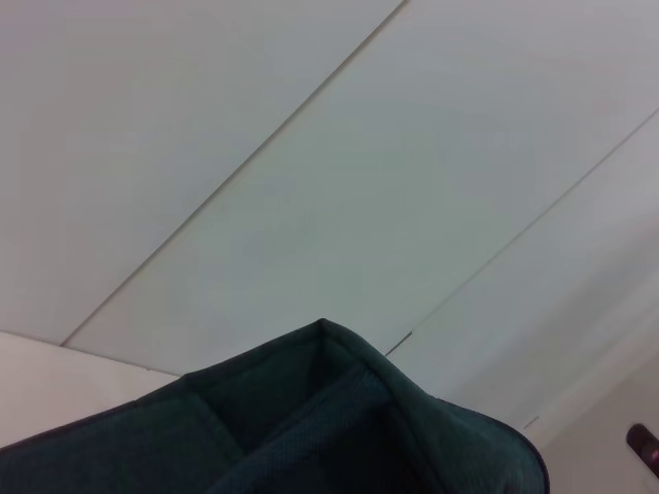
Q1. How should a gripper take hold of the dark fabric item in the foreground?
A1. It should pinch a raised fold or edge gently and lift slowly, as the material appears soft.

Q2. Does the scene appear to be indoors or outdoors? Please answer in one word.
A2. Indoors

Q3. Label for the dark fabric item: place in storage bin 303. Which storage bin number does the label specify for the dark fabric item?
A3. Bin 303

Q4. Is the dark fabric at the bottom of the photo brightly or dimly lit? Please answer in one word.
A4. Dimly

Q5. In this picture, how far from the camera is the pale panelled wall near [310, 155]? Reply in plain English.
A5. The camera is 439 millimeters from the pale panelled wall near [310, 155].

